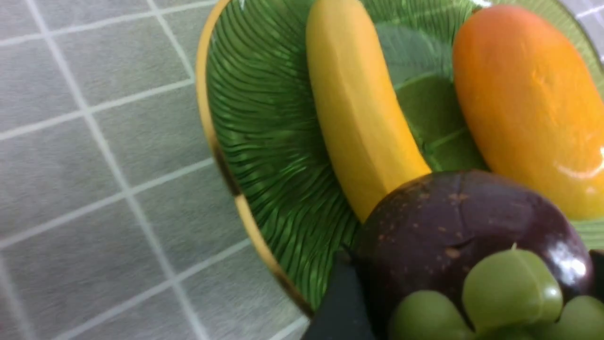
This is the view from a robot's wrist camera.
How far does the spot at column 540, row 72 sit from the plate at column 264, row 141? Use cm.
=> 13.5 centimeters
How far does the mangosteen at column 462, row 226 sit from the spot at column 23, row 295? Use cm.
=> 14.9 centimeters
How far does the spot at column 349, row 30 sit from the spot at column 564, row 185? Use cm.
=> 12.3 centimeters
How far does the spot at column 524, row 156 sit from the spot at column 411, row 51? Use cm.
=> 9.5 centimeters
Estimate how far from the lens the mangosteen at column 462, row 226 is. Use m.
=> 0.090 meters
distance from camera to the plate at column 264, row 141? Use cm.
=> 19.0 centimeters
